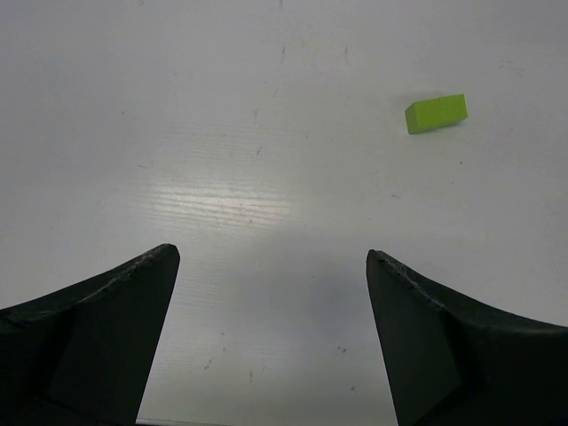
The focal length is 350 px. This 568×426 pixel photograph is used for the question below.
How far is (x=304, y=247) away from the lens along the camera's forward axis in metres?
0.35

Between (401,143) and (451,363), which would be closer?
(451,363)

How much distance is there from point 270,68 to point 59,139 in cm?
22.2

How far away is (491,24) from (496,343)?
41.7 centimetres

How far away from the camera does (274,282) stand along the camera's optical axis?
344 millimetres

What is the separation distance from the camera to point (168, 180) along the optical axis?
1.130 feet

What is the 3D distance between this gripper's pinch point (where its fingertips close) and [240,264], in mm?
200

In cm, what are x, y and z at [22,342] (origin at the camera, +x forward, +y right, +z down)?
(6.4, -4.8, 2.3)

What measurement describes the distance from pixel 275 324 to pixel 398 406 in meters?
0.24

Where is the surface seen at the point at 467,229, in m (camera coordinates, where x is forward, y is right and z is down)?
(0.351, 0.186, 0.013)

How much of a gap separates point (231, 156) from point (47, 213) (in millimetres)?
189

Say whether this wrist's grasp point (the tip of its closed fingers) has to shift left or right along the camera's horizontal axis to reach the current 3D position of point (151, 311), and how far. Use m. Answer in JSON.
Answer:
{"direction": "left", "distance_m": 0.041}

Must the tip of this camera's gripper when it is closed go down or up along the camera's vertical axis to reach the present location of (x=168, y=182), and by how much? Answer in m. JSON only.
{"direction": "up", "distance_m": 0.050}

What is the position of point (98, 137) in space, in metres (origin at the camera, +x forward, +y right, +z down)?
(0.344, -0.185, -0.079)

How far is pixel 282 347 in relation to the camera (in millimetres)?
341

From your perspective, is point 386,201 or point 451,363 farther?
point 386,201

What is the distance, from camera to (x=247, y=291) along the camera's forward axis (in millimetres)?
342

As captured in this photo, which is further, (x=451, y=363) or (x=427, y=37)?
(x=427, y=37)

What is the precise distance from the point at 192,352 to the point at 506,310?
317 mm

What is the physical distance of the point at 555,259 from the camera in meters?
0.35

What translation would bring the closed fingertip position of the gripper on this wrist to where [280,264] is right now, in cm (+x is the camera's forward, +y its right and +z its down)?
(19.5, 0.2, 3.0)

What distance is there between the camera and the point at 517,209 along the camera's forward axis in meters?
0.35

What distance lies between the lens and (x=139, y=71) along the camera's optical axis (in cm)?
34.8

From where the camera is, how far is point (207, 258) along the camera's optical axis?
0.34m

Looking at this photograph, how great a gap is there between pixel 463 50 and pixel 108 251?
41.5 cm
